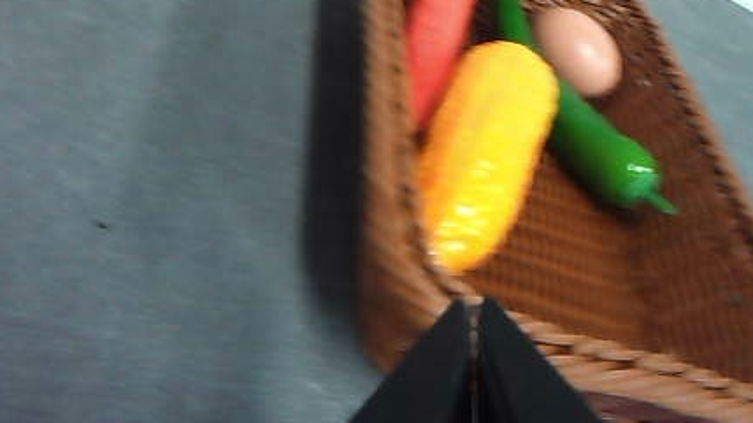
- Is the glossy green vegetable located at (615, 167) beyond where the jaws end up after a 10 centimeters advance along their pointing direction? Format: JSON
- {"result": true}
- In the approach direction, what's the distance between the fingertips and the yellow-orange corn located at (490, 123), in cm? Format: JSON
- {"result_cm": 17.9}
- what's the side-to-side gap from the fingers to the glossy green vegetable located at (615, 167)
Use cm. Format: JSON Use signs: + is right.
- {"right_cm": 6.5}
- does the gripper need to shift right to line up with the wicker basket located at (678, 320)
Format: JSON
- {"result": true}
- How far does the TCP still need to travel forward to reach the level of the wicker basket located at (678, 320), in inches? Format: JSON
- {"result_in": 7.5}
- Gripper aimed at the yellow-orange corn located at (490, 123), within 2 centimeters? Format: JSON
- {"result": false}
